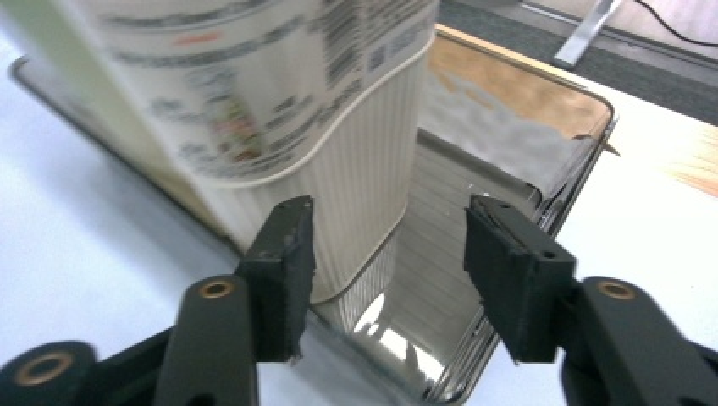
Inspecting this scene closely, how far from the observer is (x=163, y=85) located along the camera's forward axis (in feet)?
0.221

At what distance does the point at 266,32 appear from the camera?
6.6 cm

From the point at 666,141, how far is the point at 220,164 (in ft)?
1.041

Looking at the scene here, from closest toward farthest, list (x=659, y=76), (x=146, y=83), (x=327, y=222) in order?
(x=146, y=83) < (x=327, y=222) < (x=659, y=76)

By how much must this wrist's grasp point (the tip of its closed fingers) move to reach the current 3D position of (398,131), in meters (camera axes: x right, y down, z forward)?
(0.007, -0.037, 0.032)

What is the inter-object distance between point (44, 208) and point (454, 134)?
267mm

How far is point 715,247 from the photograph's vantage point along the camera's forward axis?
20.5 cm

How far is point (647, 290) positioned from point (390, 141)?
16.6 centimetres

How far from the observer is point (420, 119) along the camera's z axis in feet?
0.813

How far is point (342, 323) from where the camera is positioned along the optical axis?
0.189 meters

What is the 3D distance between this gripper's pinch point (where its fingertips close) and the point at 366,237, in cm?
7.2

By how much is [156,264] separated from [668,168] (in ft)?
1.117

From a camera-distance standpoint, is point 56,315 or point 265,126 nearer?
point 265,126

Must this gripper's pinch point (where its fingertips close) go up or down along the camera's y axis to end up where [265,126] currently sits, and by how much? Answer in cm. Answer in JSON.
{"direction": "up", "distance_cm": 2.5}

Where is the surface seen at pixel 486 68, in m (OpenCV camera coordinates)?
(0.068, -0.071, 0.191)

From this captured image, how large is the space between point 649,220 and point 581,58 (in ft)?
4.131

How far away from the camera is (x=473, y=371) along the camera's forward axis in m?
0.115

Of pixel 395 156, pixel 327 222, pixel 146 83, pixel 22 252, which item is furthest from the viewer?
pixel 22 252

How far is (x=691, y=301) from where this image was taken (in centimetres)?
19.1

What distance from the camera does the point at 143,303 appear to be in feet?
0.655

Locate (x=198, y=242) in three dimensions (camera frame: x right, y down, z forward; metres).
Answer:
(-0.094, 0.023, 0.217)

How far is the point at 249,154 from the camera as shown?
85 millimetres

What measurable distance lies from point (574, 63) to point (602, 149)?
4.187ft

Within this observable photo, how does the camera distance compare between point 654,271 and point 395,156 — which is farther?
point 654,271

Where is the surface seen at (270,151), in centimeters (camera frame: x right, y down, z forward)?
(-2.1, -1.2, 8.7)

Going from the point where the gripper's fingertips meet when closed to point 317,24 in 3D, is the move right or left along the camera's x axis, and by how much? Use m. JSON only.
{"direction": "left", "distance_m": 0.017}

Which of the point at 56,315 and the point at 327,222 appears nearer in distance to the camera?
the point at 327,222
